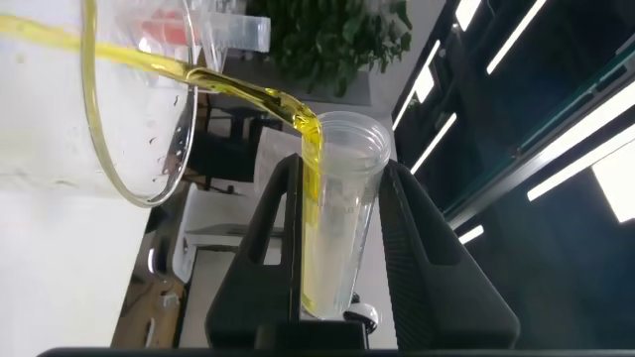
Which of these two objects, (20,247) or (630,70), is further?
(630,70)

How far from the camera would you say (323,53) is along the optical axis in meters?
2.770

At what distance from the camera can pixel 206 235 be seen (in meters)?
1.936

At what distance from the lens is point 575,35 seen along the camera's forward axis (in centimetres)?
306.5

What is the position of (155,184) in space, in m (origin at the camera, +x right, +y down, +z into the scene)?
(-0.181, 0.003, 0.363)

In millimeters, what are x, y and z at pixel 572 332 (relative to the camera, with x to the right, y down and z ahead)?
(2369, 1383, 2922)

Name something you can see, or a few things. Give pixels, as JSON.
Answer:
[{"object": "tube", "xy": [337, 214]}]

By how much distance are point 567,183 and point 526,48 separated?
64.13 inches

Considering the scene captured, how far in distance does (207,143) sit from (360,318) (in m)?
1.304

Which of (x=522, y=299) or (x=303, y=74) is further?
(x=522, y=299)

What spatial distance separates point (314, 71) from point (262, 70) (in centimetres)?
68.1

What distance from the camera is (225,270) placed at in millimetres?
3124

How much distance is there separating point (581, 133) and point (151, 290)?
3.601 metres

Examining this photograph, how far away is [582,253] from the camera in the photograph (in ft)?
9.554

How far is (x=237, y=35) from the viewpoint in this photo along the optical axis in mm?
292

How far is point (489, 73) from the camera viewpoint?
4.115 meters

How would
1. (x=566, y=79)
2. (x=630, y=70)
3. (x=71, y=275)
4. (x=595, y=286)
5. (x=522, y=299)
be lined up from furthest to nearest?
(x=522, y=299) → (x=566, y=79) → (x=595, y=286) → (x=630, y=70) → (x=71, y=275)

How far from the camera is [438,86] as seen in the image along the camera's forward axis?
5.171 metres
